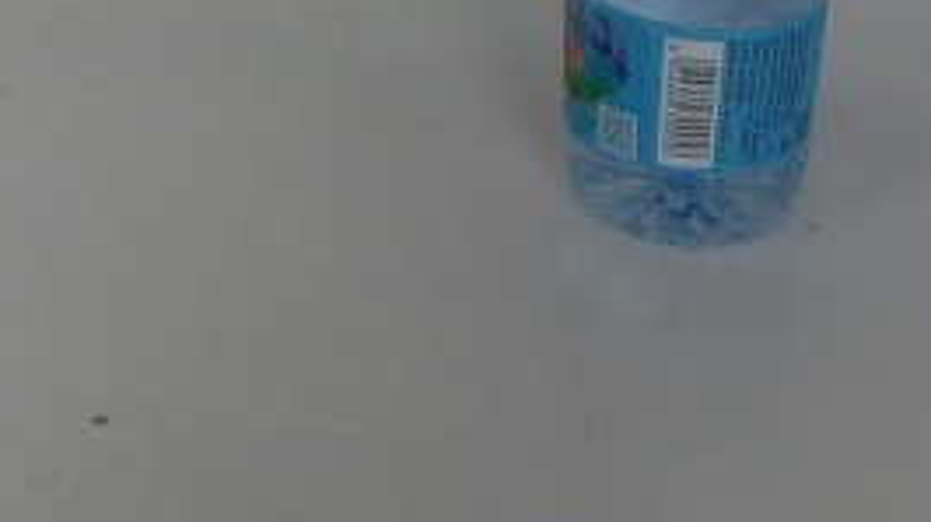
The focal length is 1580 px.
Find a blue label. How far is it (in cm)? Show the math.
Pixel: (684, 96)
Opposite edges: (564, 74), (815, 91)
Apparent span = sqrt((815 - 564)^2 + (91 - 74)^2) = 252 px
Actual span ≈ 6.1 cm
Depth = focal length * actual span / apparent span = 1580 * 6.1 / 252 = 38.2 cm
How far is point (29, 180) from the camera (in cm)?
39.7
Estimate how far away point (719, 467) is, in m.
0.34
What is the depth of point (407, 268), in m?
0.39
